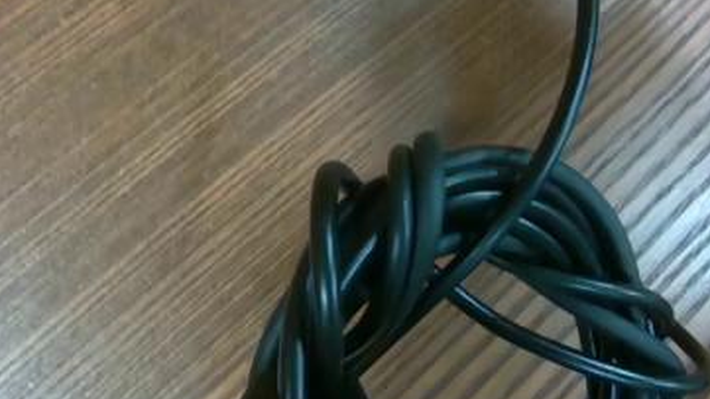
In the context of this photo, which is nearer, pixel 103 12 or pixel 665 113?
pixel 103 12

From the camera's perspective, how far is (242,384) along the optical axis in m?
0.187

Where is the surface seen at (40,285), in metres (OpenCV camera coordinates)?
(-0.089, 0.024, 0.174)

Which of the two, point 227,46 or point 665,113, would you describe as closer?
point 227,46

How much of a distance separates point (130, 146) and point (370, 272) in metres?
0.109

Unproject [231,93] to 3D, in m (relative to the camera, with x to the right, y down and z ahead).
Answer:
(-0.038, -0.032, 0.192)

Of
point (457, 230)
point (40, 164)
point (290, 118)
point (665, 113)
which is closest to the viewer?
point (457, 230)

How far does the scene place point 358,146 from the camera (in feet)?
0.663

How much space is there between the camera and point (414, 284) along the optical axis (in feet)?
0.330

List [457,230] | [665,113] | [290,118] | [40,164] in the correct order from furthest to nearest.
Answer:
[665,113]
[290,118]
[40,164]
[457,230]

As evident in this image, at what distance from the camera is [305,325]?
0.309 ft

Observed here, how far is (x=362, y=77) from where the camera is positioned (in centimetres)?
20.4

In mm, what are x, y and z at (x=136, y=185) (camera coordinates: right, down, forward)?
(-64, -4, 183)

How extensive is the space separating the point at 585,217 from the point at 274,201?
0.332 feet

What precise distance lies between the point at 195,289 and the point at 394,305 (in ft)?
0.327

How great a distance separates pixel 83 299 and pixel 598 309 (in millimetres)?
135

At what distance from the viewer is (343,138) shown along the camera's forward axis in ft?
0.659

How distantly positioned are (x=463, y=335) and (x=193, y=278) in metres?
0.087

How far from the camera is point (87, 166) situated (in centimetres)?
17.9

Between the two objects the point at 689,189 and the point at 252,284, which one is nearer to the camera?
the point at 252,284

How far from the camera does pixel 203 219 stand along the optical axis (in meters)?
0.187

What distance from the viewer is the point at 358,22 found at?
0.673 feet
